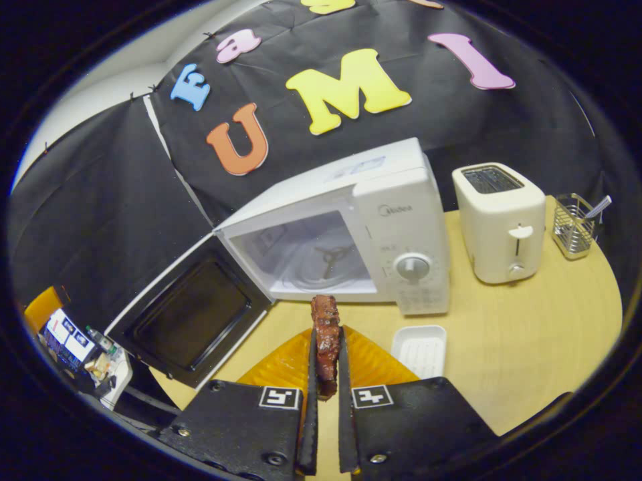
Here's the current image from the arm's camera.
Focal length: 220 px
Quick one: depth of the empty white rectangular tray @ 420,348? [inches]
9.3 in
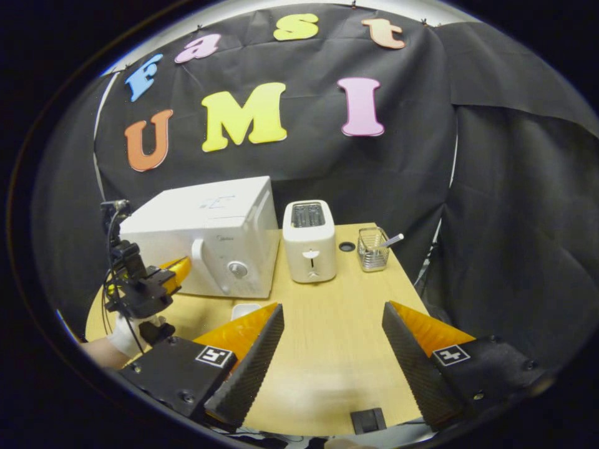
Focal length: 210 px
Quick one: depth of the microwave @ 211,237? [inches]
13.9 in
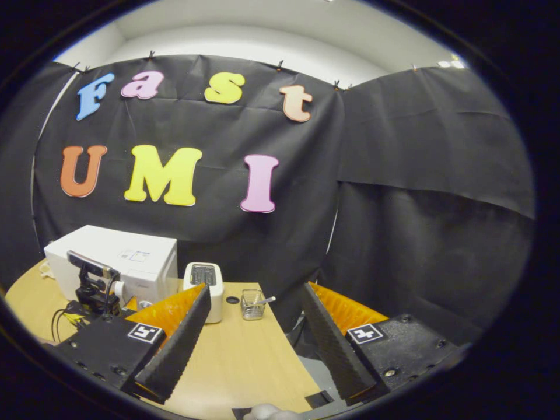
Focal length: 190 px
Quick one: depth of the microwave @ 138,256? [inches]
15.7 in
